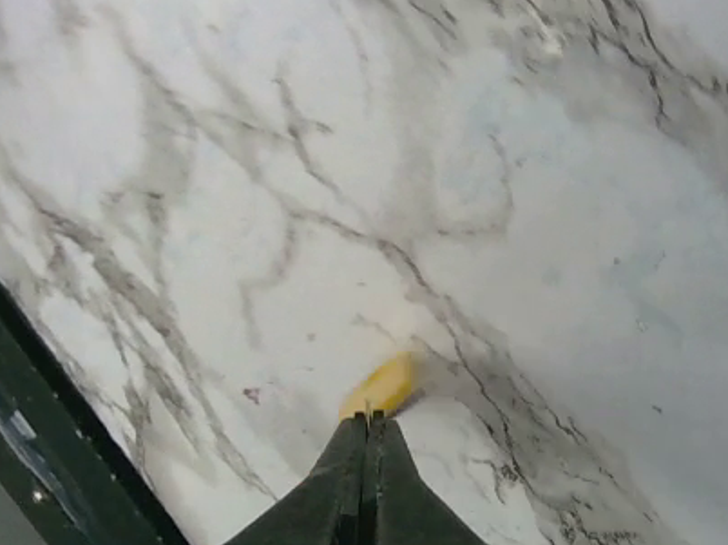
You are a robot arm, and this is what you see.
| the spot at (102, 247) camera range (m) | 0.26 |
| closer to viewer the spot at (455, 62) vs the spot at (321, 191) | spot at (455, 62) |
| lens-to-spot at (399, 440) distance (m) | 0.13 |
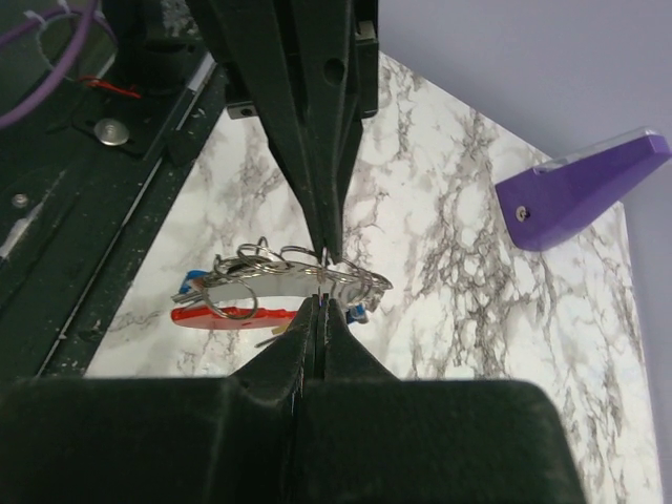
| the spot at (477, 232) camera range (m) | 0.57 |
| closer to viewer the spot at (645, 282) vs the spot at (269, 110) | spot at (269, 110) |
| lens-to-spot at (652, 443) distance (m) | 0.57 |
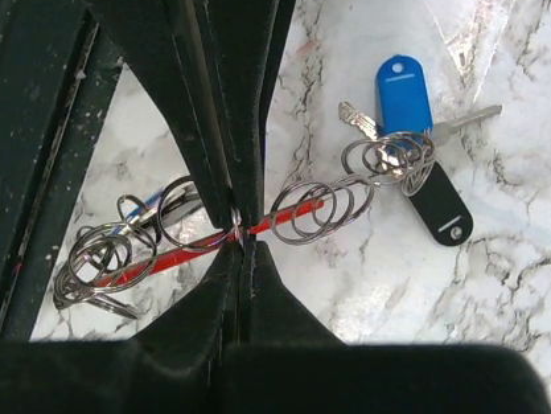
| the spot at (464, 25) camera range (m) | 0.25 |
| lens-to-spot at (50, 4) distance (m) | 0.28 |
